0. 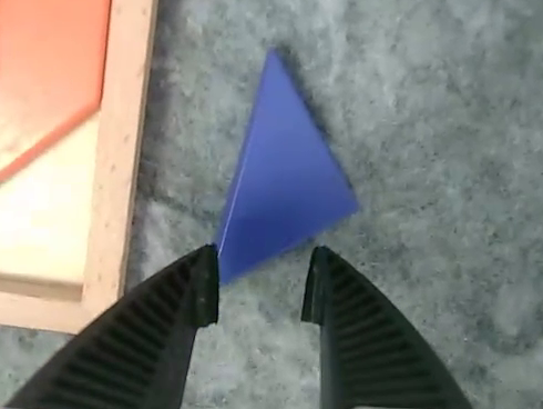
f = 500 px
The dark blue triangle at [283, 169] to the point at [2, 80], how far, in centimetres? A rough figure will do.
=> 7 centimeters
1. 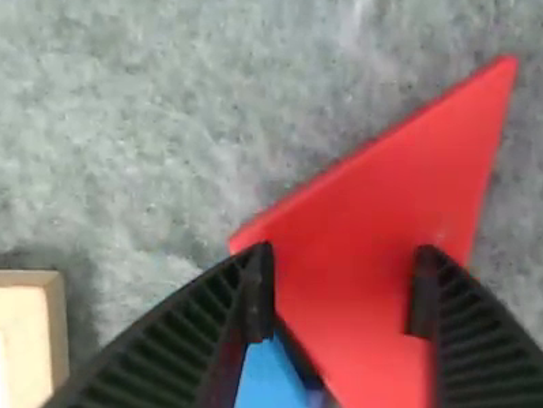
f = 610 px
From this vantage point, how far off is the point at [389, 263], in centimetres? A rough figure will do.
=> 13 centimeters
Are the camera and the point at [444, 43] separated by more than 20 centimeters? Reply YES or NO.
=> NO
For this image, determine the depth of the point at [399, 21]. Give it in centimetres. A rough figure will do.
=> 12 centimeters
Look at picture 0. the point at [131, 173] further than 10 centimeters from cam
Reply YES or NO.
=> YES
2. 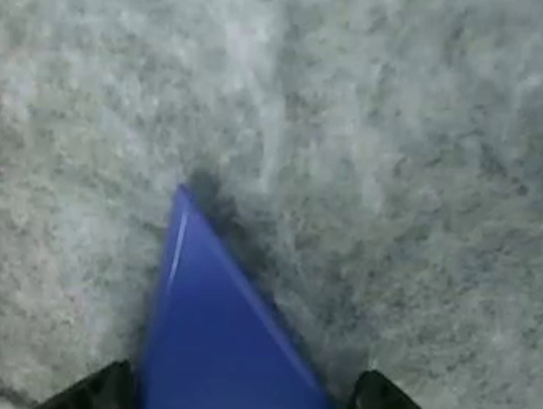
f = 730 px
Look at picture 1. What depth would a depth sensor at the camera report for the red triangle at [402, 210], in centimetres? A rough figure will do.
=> 12 centimeters
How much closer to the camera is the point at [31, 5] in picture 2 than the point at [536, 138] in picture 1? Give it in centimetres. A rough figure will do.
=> 2 centimeters
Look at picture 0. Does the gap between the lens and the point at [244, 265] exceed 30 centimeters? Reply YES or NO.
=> NO
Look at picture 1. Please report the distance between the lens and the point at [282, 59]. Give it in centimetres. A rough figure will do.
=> 13 centimeters
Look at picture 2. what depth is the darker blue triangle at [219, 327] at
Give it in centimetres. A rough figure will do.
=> 11 centimeters
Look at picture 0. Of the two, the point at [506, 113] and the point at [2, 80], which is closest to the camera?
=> The point at [2, 80]
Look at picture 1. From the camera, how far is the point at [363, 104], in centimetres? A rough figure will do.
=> 13 centimeters
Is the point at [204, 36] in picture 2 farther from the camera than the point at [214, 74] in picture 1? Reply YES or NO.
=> NO
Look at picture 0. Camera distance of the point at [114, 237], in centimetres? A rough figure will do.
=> 13 centimeters
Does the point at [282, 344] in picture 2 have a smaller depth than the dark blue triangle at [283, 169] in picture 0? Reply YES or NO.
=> YES
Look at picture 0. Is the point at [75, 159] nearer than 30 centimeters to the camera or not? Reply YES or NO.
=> YES
